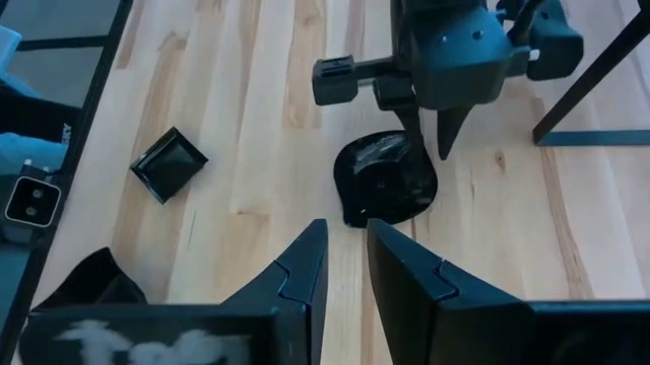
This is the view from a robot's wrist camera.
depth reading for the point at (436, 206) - 299 mm
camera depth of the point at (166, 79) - 395 mm
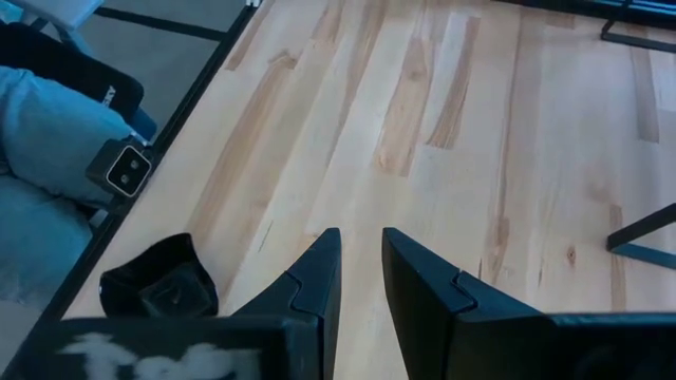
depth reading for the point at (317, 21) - 493 mm
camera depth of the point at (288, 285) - 68 mm
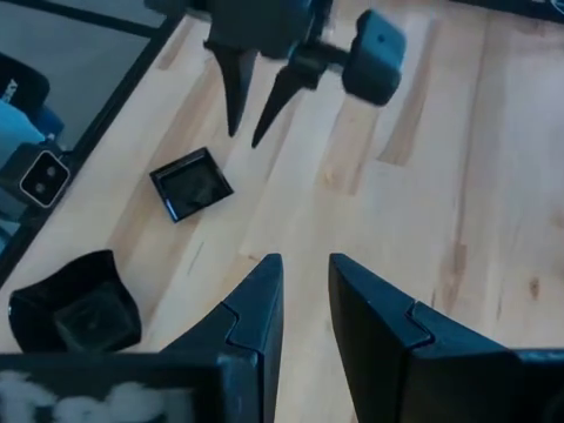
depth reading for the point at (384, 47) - 253 mm
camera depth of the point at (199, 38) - 472 mm
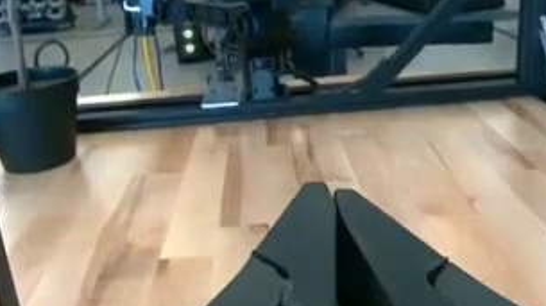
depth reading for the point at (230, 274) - 355 mm
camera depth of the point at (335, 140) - 501 mm
